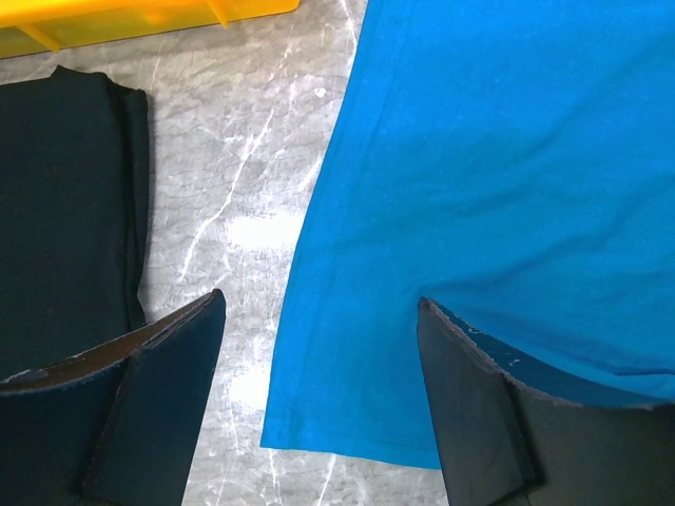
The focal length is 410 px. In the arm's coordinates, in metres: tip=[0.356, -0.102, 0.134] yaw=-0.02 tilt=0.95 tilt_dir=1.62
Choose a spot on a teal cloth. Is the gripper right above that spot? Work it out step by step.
Teal cloth: at (496, 183)
Spot straight below the gripper: (345, 295)
Error right in the image ≈ 0.095 m
Error up in the image ≈ 0.070 m
Image right, in the arm's axes = (cos(yaw), sin(yaw)) = (cos(-0.02), sin(-0.02)) = (1.000, -0.020)
Image up, in the arm's axes = (-sin(yaw), cos(yaw)) = (0.020, 1.000)
Move = error right × image right + error up × image up = 0.095 × (1.000, -0.020) + 0.070 × (0.020, 1.000) = (0.096, 0.068) m
Target = tip + move = (0.356, -0.102) + (0.096, 0.068) = (0.452, -0.034) m
Distance to move = √(0.096² + 0.068²) = 0.118 m
Lined up (within 0.02 m)? 0.118 ≥ 0.02, so no
